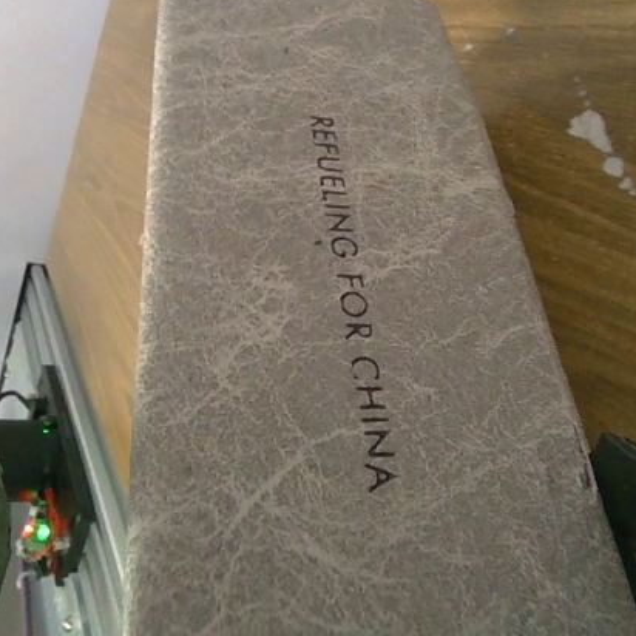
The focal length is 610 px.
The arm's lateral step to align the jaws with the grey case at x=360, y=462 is one centimetre to the right.
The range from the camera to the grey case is eight centimetres.
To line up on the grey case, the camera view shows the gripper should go up.
